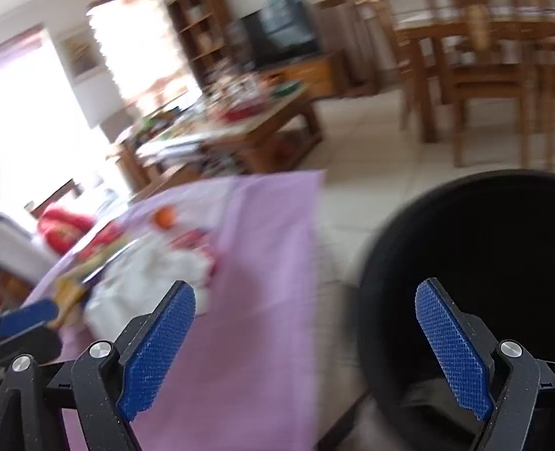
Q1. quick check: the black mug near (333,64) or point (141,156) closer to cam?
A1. No black mug in view.

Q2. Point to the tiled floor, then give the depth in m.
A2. (401,150), 1.77 m

